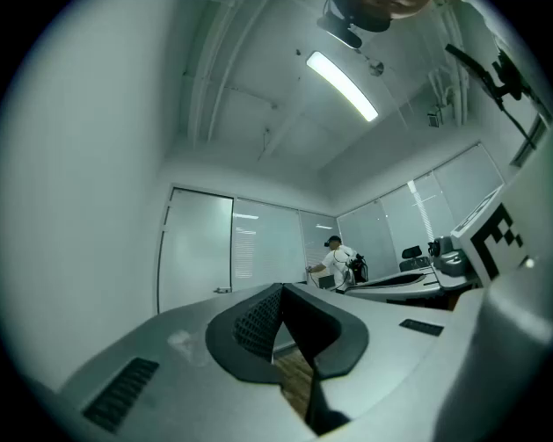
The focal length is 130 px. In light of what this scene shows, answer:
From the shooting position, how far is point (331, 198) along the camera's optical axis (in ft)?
11.03

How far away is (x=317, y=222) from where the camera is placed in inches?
109.61

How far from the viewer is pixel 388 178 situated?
211.2cm

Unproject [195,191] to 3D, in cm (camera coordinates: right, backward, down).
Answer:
(-116.7, -172.7, -42.8)

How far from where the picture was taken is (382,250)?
211.4cm

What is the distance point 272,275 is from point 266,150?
2.31m

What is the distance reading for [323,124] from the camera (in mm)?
2204

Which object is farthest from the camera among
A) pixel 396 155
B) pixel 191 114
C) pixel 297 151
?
pixel 297 151

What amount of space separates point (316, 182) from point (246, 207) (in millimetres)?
2088

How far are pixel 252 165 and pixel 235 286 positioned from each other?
6.814ft

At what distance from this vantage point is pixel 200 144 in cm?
198.8

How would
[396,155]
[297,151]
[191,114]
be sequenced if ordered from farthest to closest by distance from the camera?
[297,151]
[396,155]
[191,114]

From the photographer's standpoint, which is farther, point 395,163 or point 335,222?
point 335,222

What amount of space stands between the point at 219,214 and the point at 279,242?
40.37 inches

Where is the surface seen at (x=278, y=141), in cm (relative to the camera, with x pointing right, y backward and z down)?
(2.8, -230.6, -153.2)

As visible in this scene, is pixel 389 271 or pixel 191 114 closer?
pixel 191 114

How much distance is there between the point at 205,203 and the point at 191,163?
28.68 inches

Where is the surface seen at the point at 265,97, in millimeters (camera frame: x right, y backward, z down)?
(-191, -1636, -1940)

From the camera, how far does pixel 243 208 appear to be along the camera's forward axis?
2.04 m

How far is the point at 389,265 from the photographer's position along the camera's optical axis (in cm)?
196.1

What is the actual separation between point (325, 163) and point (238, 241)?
10.035 feet

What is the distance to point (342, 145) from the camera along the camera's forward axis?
9.017 feet

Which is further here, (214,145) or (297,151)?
(297,151)
